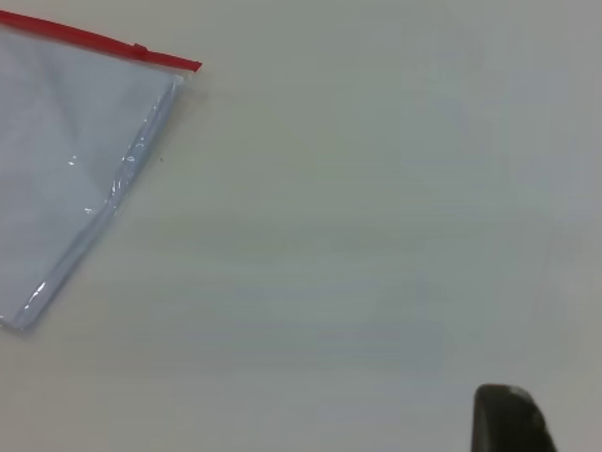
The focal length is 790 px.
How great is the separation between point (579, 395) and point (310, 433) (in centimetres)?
16.4

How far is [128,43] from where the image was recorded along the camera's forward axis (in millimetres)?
650

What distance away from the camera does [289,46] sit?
0.64 m

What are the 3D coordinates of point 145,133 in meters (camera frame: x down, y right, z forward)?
(-0.069, -0.117, 0.600)

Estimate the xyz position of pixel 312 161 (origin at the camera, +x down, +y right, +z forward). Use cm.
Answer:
(-4.7, 0.9, 58.1)

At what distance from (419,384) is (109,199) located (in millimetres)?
254

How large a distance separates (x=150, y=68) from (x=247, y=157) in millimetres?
121

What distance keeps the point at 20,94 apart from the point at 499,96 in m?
0.37

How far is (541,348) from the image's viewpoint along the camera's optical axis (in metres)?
0.50

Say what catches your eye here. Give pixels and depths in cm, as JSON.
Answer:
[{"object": "zipper", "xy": [29, 28], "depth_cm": 66.3}, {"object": "bag", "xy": [4, 165], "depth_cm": 59.1}]

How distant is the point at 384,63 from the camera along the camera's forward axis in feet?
2.06

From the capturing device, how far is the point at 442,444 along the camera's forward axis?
18.54 inches

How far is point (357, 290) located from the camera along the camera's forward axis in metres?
0.53

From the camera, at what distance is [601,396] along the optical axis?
18.89 inches

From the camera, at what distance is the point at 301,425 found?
480 mm
